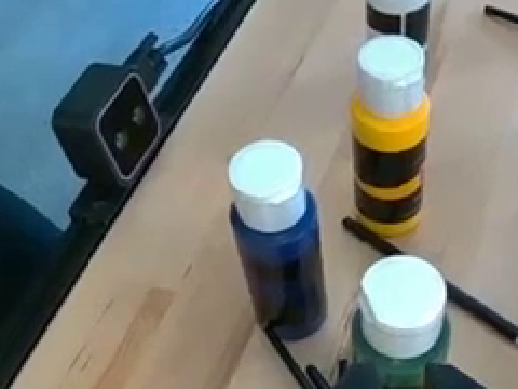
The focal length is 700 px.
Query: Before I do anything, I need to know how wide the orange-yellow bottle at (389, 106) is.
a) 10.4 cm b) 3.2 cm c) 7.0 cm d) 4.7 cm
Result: b
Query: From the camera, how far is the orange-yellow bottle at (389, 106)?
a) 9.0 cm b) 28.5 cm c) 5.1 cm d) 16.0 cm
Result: b
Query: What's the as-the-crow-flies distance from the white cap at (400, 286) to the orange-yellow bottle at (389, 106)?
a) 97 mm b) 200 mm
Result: a
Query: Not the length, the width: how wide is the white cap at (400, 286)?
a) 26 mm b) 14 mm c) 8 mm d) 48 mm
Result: a
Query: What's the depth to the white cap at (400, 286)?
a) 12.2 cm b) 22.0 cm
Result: b
